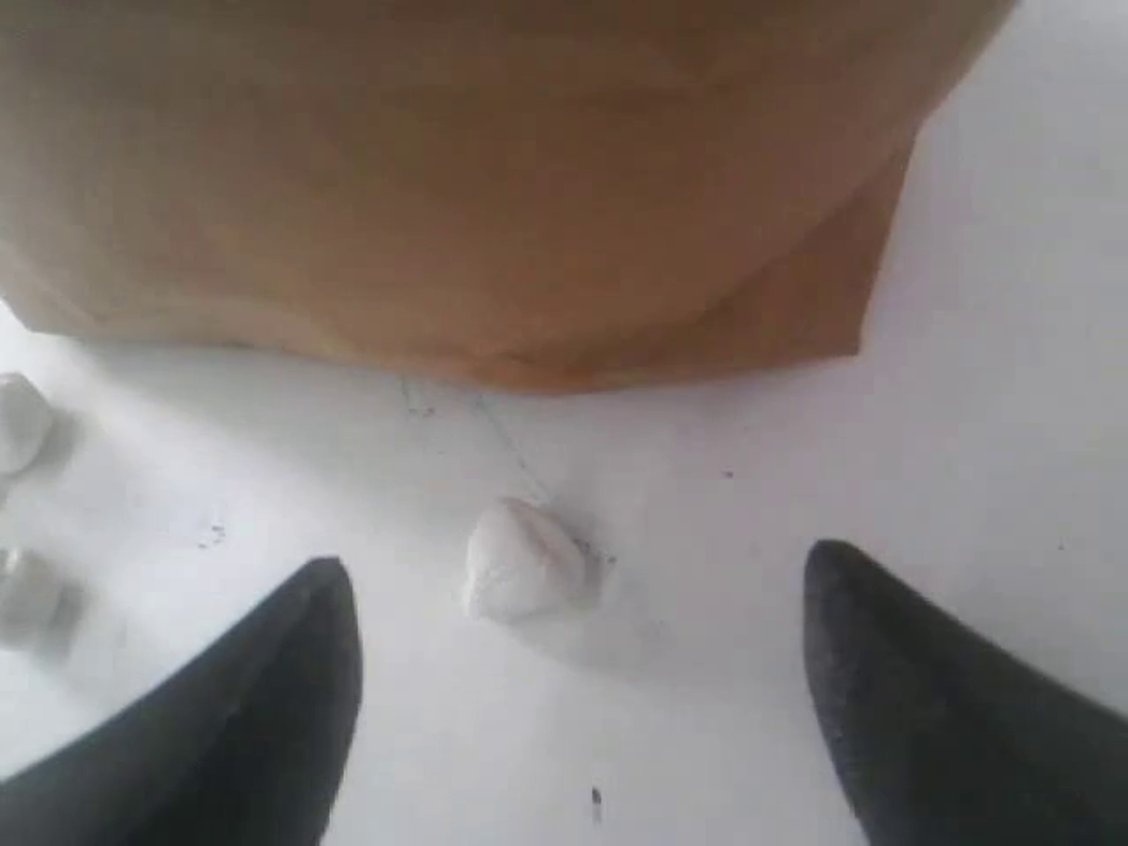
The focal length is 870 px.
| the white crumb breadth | 0.024 metres. |
